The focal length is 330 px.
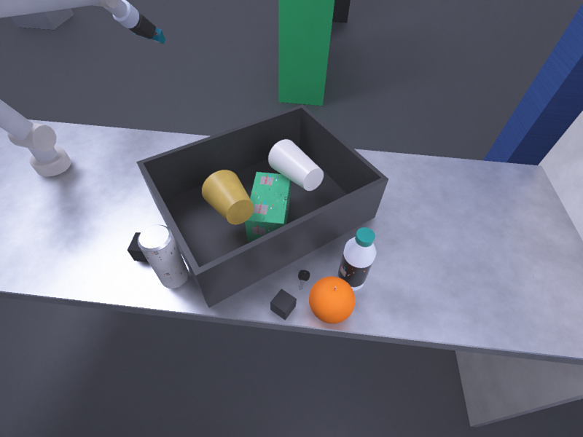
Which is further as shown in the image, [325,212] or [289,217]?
[289,217]

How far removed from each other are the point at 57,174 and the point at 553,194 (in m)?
1.195

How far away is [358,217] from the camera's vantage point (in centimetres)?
68.3

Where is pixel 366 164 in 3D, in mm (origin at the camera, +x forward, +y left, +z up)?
(665, -152, 109)

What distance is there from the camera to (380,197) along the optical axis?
26.73 inches

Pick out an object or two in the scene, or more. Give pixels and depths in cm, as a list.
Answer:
- bottle [358,258]: 53.9 cm
- can [163,256]: 52.7 cm
- cup [295,164]: 63.4 cm
- box [268,205]: 64.7 cm

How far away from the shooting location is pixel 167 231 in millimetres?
529

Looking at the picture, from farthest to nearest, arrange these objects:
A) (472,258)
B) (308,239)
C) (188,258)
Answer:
(472,258)
(308,239)
(188,258)

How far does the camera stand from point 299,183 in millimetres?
638

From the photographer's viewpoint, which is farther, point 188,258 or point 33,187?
point 33,187

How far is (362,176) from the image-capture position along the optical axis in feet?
2.271

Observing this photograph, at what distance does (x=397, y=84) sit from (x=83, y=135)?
2.159m

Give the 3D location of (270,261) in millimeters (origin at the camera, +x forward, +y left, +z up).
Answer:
(598, 39, -78)

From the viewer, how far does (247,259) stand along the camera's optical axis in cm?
55.0

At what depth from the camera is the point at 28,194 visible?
29.44 inches

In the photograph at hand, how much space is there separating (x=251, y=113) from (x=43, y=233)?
5.361 ft

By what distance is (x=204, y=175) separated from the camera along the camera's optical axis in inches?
29.91

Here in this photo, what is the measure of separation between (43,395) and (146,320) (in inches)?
14.70
